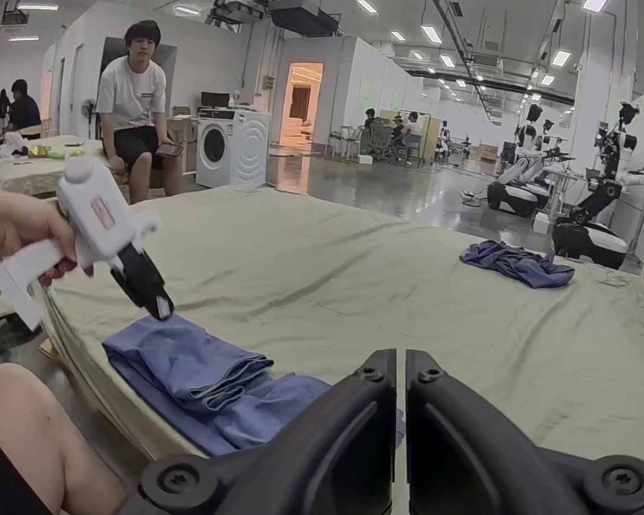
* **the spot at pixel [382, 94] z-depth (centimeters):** 734.0
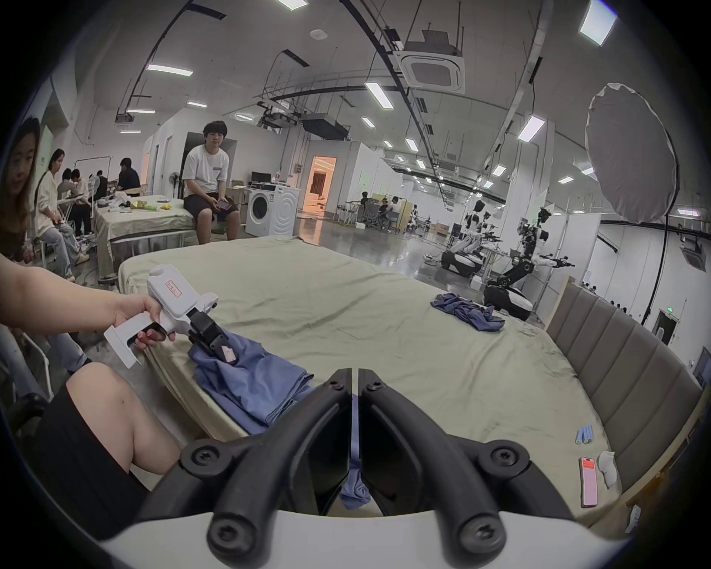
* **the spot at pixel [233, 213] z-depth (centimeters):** 161.2
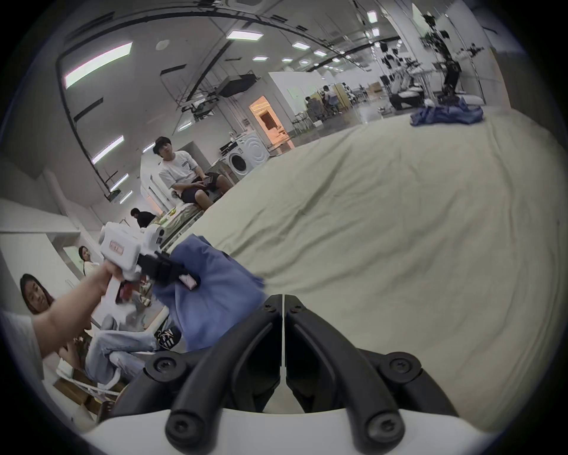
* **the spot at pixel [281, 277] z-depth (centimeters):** 25.9
